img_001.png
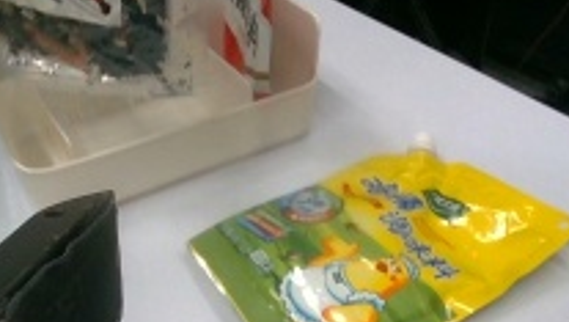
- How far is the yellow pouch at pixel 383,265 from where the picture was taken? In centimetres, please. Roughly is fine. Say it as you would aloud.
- thirty-three centimetres
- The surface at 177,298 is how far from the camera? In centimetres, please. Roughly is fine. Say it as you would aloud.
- thirty-five centimetres
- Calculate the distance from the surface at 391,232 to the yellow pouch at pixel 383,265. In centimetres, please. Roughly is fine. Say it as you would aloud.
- three centimetres
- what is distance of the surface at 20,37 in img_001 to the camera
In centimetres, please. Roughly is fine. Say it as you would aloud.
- thirty-three centimetres
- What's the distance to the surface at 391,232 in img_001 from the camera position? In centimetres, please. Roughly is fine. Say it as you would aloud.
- thirty-six centimetres
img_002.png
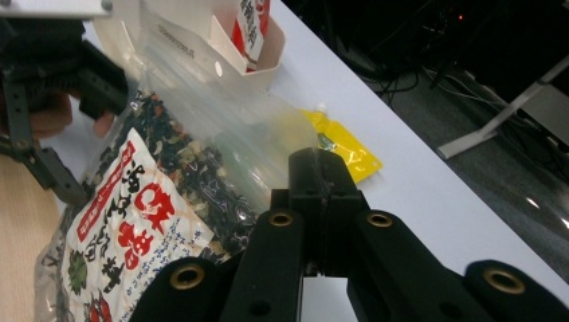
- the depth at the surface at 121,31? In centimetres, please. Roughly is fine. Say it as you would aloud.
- forty centimetres
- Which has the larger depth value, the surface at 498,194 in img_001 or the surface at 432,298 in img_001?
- the surface at 498,194 in img_001
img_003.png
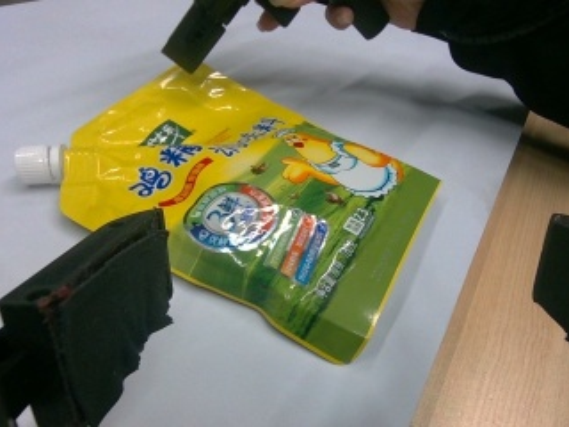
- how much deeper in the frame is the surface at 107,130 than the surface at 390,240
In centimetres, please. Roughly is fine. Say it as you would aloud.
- six centimetres
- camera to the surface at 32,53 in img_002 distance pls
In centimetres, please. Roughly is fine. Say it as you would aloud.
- twenty centimetres
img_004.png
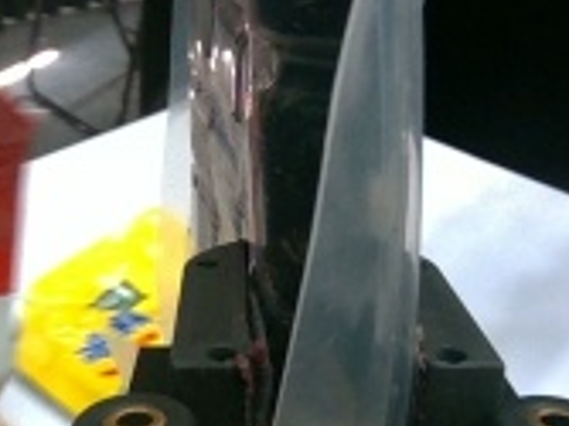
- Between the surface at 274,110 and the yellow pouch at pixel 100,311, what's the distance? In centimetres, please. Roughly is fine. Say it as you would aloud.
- thirty-six centimetres
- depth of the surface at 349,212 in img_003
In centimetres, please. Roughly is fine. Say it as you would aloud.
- eighteen centimetres
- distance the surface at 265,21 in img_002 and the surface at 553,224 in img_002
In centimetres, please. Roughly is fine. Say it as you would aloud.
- one hundred seventy-four centimetres
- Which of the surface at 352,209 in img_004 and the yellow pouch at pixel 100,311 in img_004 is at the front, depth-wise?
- the surface at 352,209 in img_004
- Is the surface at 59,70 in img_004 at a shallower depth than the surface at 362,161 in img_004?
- nope
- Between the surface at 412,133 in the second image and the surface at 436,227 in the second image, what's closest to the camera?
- the surface at 436,227 in the second image
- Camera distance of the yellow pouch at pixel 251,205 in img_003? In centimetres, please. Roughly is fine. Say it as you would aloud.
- eighteen centimetres
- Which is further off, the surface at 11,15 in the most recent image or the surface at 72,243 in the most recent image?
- the surface at 11,15 in the most recent image
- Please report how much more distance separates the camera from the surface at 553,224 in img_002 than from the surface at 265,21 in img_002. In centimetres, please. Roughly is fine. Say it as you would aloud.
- one hundred two centimetres
